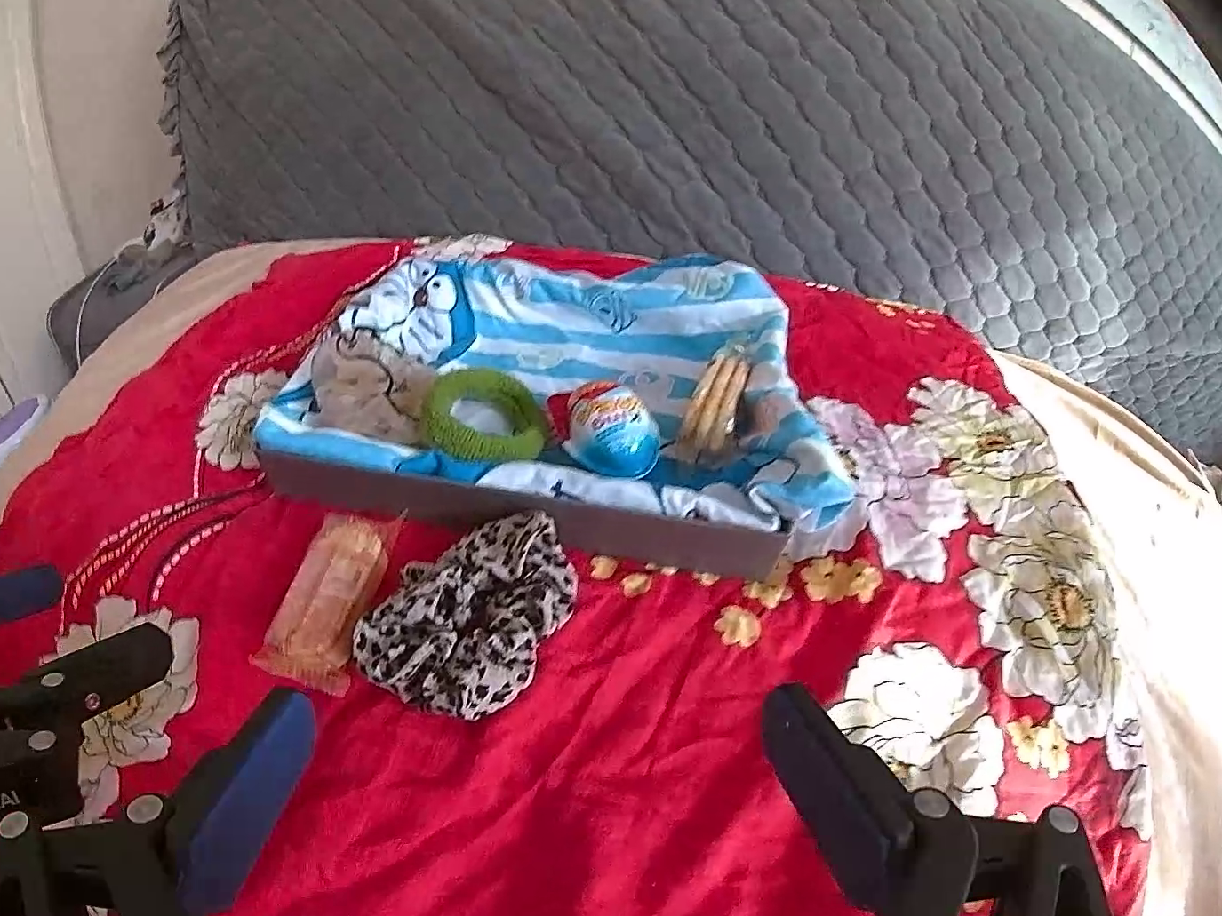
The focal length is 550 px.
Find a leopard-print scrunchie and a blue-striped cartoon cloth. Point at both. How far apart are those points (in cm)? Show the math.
Leopard-print scrunchie: at (455, 639), depth ≈ 21.4 cm
Blue-striped cartoon cloth: at (647, 330), depth ≈ 38.3 cm
Offset across the image ≈ 22.4 cm
Depth offset = 38.3 - 21.4 = 16.9 cm
Straight-line distance = sqrt(offset across the image^2 + depth offset^2) = sqrt(22.4^2 + 16.9^2) = 28.1 cm
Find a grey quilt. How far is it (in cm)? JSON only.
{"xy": [894, 130], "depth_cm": 38.6}
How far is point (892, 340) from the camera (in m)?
0.39
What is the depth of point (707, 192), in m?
0.50
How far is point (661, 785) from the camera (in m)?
0.20
